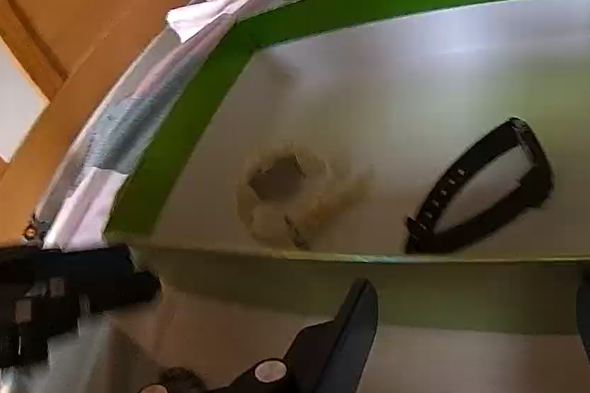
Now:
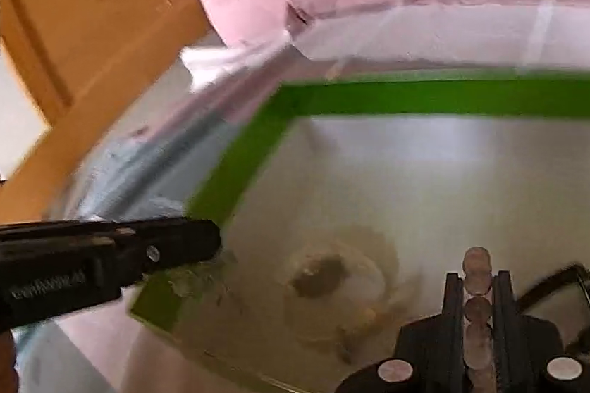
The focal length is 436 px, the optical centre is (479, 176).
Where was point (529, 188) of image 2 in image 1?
[478, 67]
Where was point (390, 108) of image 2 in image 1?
[345, 13]
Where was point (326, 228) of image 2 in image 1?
[293, 130]
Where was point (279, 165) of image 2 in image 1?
[250, 82]
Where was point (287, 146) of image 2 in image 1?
[258, 65]
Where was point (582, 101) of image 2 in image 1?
out of view
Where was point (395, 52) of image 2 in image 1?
out of view
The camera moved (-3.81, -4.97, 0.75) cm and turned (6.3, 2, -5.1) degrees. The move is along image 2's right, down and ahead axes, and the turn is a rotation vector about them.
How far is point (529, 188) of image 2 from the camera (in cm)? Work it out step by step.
Same point in image 1: (478, 67)
Lens distortion: small
With the camera's turn undone = (478, 67) rotated by (-6.3, -2, 5.1) degrees = (470, 116)
Shift in y = 116 - 188 = -72 px
Pixels from centre = 116 - 176 = -60 px
Depth = (focal length * move down - pixels from centre * move ahead) / shift = (436 * (-4.97) - (-60) * 0.75) / (-72) = (-2166.92 - (-45)) / (-72) = -2121.92 / (-72) = 29.5 cm
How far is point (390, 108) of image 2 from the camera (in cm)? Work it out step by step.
Same point in image 1: (345, 13)
Lens distortion: too large to triangulate
Estimated depth ≈ 29.5 cm
